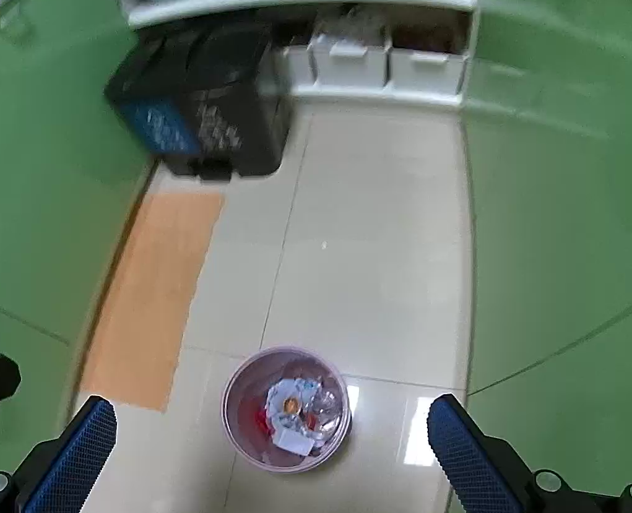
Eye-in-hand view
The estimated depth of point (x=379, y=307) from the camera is 33 inches.
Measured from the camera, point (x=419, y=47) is 37 inches away.
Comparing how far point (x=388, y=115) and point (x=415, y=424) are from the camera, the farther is point (x=388, y=115).
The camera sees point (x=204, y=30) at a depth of 33 inches.
